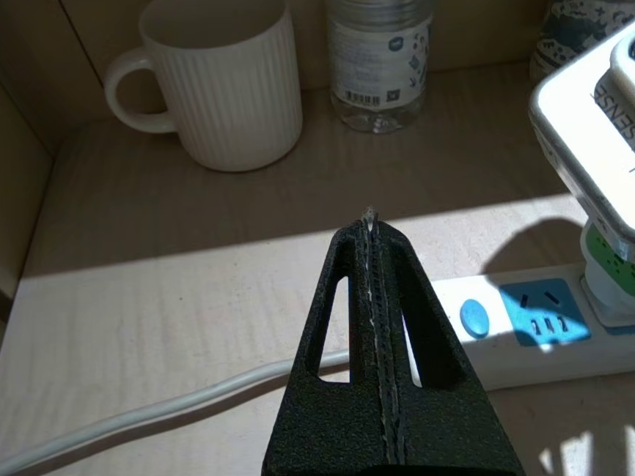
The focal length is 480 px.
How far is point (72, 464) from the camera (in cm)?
22.5
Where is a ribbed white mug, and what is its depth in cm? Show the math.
Position in the image: (223, 80)
Edges: (105, 77), (298, 77)
Span in pixels = 298 - 105 = 193 px
True span ≈ 12.2 cm
Depth = focal length × true span / span in pixels = 480 × 12.2 / 193 = 30.3 cm
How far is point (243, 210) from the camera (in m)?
0.314
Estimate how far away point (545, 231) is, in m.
0.287
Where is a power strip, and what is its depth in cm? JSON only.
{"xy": [545, 321], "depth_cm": 21.2}
